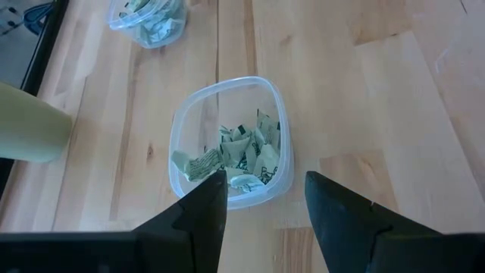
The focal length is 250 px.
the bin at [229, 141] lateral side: left
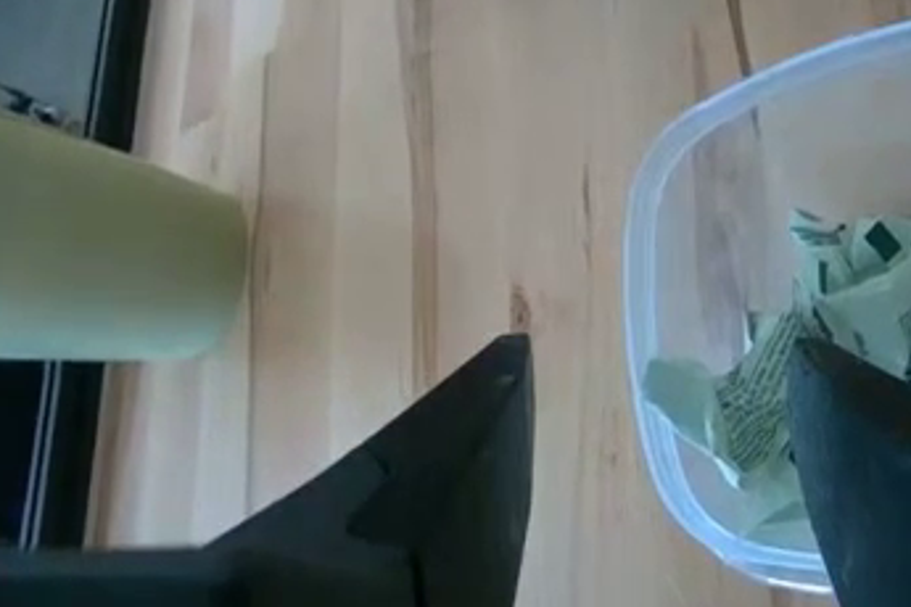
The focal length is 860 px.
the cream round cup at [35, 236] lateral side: left
